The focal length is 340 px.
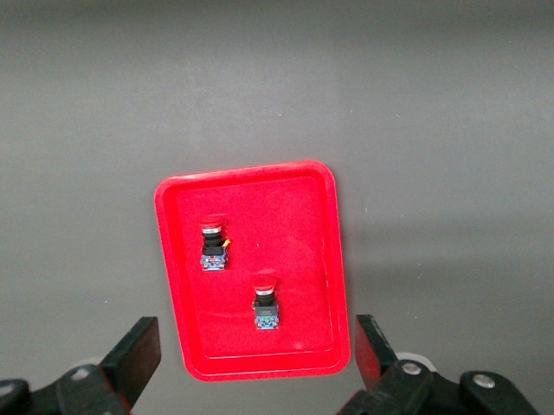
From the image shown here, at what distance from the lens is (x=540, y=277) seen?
0.499m

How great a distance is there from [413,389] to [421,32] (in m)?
0.490

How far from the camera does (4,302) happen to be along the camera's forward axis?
569 mm

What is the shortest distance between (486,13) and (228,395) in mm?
697

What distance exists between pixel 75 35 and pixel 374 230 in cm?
52.6

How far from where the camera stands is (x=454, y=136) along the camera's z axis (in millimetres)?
474

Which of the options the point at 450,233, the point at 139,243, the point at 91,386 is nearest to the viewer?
the point at 91,386

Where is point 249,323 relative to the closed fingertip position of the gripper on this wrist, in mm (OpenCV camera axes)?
(-38, 121, 379)

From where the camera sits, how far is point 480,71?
45.7 cm

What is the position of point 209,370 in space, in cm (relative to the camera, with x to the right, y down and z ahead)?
(-11.5, 25.9, 54.3)

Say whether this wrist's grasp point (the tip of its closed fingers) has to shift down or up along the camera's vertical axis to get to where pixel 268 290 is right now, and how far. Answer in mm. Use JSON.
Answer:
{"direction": "down", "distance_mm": 57}

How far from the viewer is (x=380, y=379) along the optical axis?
0.112 metres

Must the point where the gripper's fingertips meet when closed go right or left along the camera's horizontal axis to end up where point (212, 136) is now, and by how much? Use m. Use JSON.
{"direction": "left", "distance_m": 0.089}

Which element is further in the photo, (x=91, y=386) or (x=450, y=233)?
(x=450, y=233)

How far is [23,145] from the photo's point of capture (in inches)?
20.49

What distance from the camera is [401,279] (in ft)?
1.691

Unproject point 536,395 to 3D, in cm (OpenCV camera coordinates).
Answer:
(40.7, 29.3, 53.0)

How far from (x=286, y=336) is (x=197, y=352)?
0.148 meters

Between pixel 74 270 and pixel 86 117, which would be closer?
pixel 86 117

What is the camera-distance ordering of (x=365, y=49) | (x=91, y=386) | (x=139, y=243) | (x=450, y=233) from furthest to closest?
(x=139, y=243), (x=450, y=233), (x=365, y=49), (x=91, y=386)

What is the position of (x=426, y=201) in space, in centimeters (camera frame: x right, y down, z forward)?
(21.6, -1.5, 49.2)

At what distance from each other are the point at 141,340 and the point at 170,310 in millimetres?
453

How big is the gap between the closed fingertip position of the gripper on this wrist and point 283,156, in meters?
0.361

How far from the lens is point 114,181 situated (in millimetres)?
520

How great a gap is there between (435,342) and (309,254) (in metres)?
0.247

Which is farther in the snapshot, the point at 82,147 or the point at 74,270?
the point at 74,270

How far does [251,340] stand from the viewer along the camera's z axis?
54.8 centimetres
